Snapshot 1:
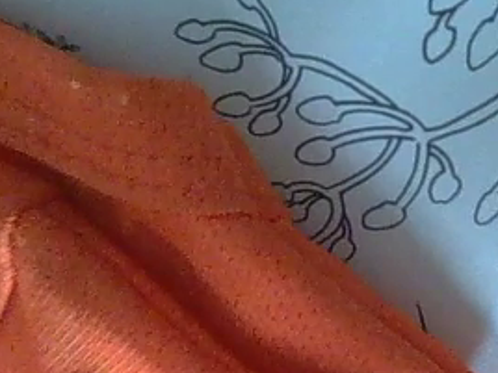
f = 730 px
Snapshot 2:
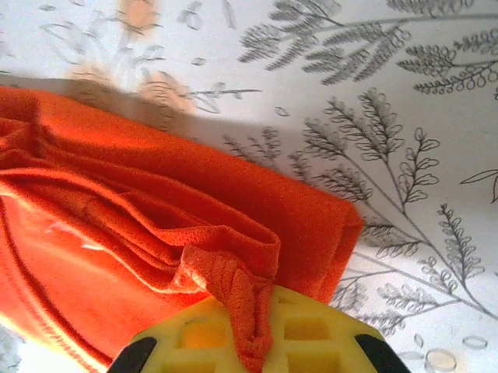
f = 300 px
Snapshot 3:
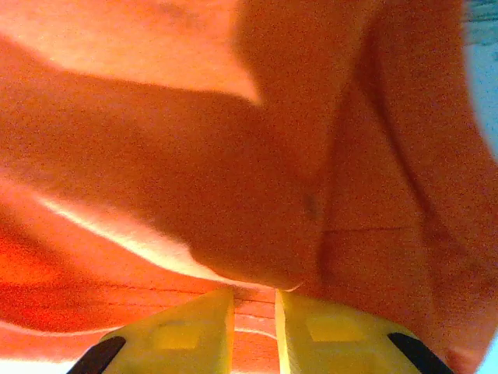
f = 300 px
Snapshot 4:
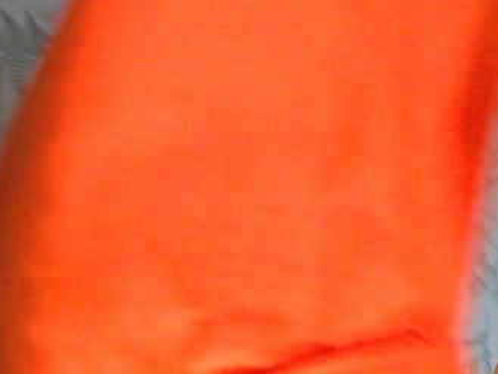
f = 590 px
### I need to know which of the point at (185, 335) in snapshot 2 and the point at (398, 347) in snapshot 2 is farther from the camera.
point at (398, 347) in snapshot 2

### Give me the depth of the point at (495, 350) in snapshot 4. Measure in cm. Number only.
48.5

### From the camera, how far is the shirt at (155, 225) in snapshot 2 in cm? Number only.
10.1

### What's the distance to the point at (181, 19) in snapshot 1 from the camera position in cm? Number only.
8.7

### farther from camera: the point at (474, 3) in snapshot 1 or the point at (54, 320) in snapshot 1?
point at (54, 320) in snapshot 1

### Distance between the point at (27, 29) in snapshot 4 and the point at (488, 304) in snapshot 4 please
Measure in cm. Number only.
45.0

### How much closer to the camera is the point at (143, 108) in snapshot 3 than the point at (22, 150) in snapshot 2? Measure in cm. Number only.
6.2

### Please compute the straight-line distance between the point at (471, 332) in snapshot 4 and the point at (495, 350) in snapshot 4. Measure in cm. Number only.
2.4

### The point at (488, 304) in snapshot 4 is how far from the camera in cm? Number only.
50.9

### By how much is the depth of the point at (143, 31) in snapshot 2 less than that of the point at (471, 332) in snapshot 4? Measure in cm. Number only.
37.1

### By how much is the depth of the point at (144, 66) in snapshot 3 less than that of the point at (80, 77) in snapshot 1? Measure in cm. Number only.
2.8

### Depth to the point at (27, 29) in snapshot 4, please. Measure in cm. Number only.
47.9

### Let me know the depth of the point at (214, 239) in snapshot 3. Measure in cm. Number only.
7.6

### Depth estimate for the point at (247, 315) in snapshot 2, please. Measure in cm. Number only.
7.1

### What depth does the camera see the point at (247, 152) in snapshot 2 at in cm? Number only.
11.2

